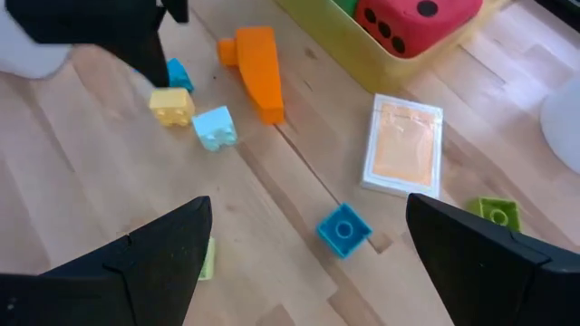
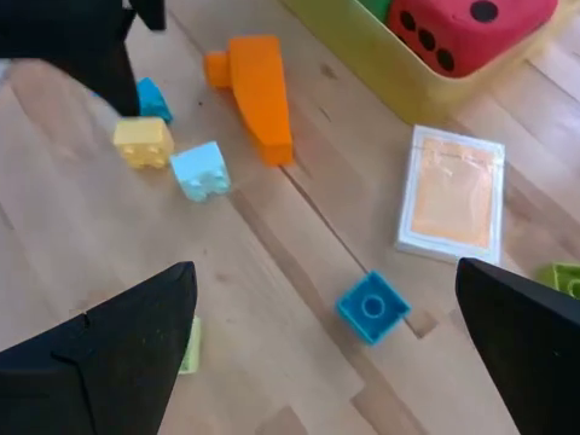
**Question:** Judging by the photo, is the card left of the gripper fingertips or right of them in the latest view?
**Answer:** right

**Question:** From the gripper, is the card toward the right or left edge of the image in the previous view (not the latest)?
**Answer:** right

